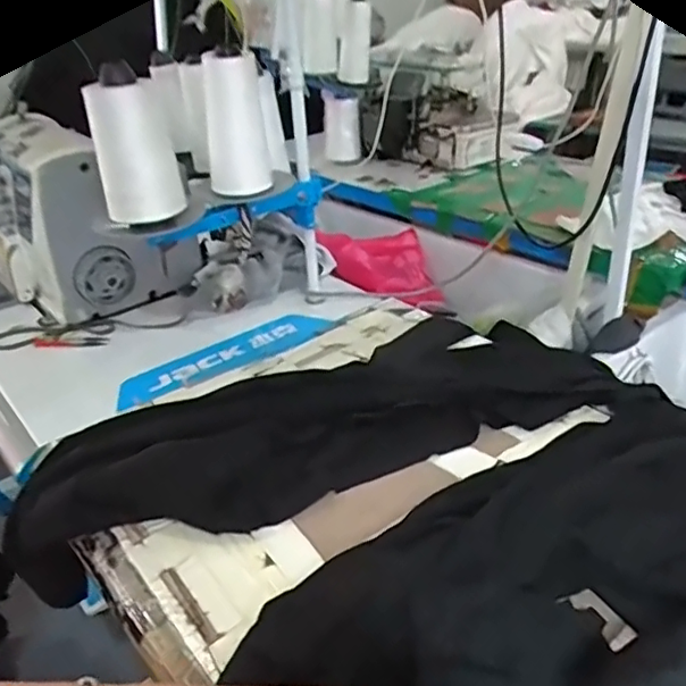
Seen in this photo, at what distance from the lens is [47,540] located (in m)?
0.595

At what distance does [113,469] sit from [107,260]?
37.8 cm

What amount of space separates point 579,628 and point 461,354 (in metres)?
0.385

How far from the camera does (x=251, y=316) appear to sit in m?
0.967

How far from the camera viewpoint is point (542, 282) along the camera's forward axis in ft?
3.681

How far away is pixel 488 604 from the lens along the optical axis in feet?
1.436

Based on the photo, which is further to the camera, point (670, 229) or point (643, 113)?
point (670, 229)

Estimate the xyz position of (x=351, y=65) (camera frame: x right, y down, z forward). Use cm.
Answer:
(1.8, -57.6, 135.5)

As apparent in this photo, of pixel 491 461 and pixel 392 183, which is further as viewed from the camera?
pixel 392 183

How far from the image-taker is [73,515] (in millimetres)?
587

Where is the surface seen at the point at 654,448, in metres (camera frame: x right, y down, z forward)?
(0.284, 0.096, 0.595)

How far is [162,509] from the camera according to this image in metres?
0.585

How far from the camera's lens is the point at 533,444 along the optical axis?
649 mm

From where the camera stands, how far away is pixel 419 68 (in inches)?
56.27

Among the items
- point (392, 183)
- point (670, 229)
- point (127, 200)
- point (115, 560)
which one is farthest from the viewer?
point (392, 183)

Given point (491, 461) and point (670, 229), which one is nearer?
point (491, 461)

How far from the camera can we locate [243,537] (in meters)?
0.566

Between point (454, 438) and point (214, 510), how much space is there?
24.6 centimetres

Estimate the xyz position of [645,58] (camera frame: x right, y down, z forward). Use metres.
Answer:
(0.343, -0.323, 0.741)

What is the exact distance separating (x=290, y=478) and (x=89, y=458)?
196 millimetres

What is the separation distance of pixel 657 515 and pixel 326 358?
0.415m

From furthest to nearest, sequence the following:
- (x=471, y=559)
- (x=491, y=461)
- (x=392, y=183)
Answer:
(x=392, y=183) > (x=491, y=461) > (x=471, y=559)

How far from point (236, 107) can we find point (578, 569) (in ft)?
1.895
